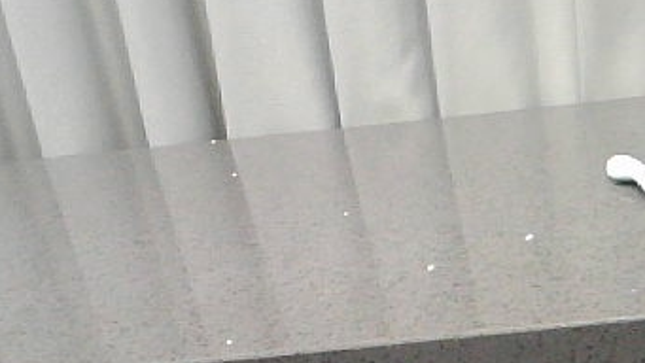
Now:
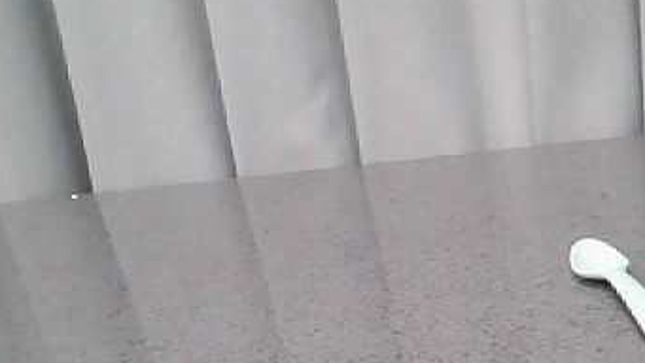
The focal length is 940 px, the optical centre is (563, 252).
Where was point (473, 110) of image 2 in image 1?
[531, 75]
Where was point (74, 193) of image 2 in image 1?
[213, 139]
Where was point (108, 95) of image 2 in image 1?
[243, 62]
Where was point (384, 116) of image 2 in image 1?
[460, 79]
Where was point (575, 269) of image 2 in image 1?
[610, 174]
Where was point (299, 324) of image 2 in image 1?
[413, 211]
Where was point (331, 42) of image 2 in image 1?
[419, 19]
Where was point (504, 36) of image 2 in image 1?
[556, 14]
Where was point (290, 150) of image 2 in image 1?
[384, 106]
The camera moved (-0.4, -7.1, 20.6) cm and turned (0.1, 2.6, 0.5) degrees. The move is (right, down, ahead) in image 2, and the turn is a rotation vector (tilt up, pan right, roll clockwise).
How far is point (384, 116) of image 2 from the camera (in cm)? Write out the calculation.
Same point in image 1: (460, 79)
Lens distortion: small
Without the rotation = (460, 79) rotated by (-0.1, -2.6, -0.5) degrees = (415, 81)
Shift in y = 81 - 116 = -35 px
Pixels from centre = 81 - 252 = -171 px
Depth = (focal length * move down - pixels from centre * move ahead) / shift = (940 * (-7.1) - (-171) * 20.6) / (-35) = (-6674 - (-3522.6)) / (-35) = -3151.4 / (-35) = 90.0 cm
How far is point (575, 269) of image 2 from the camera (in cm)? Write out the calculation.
Same point in image 1: (610, 174)
Lens distortion: small
Without the rotation = (610, 174) rotated by (-0.1, -2.6, -0.5) degrees = (567, 176)
Shift in y = 176 - 269 = -93 px
Pixels from centre = 176 - 252 = -76 px
Depth = (focal length * move down - pixels from centre * move ahead) / shift = (940 * (-7.1) - (-76) * 20.6) / (-93) = (-6674 - (-1565.6)) / (-93) = -5108.4 / (-93) = 54.9 cm
